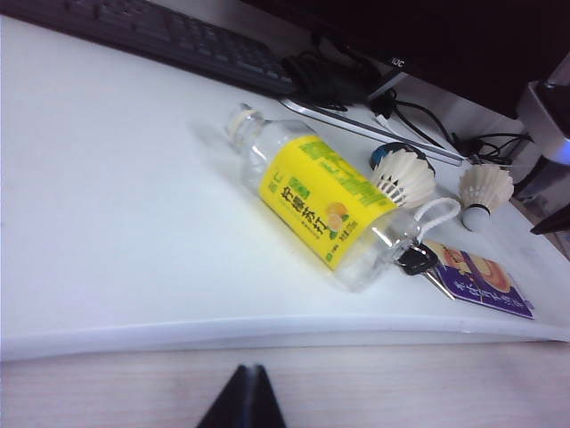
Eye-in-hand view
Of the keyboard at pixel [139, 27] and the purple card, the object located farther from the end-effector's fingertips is the keyboard.
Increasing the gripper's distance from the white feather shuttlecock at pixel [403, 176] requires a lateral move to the left.
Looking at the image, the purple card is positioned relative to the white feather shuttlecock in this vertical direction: down.
